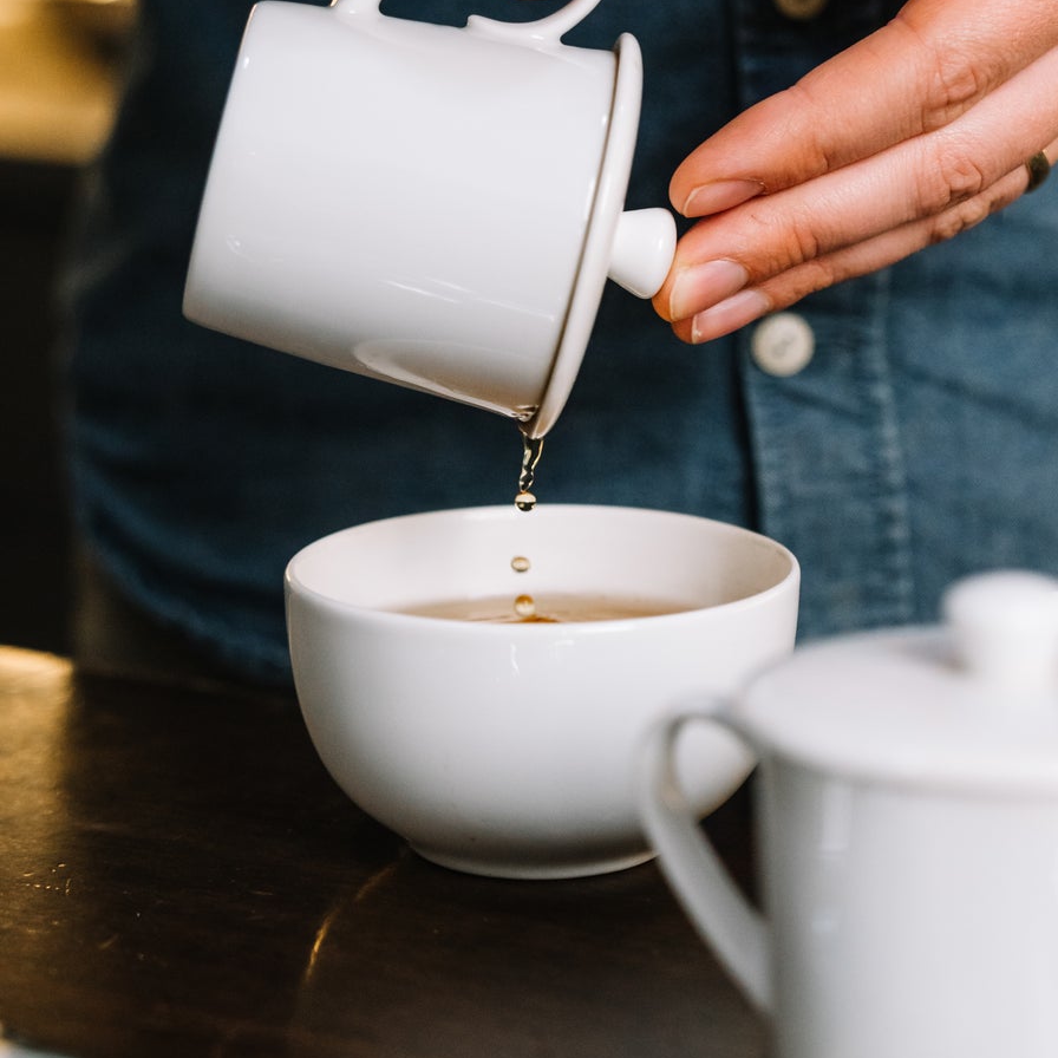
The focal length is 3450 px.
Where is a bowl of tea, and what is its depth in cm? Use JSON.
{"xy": [527, 671], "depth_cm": 56.9}
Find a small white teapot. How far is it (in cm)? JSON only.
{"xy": [980, 912], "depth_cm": 46.7}
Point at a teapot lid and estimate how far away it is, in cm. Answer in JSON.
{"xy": [999, 700], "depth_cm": 47.6}
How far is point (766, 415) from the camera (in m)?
0.800
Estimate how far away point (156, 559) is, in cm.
85.6
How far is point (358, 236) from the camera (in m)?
0.597
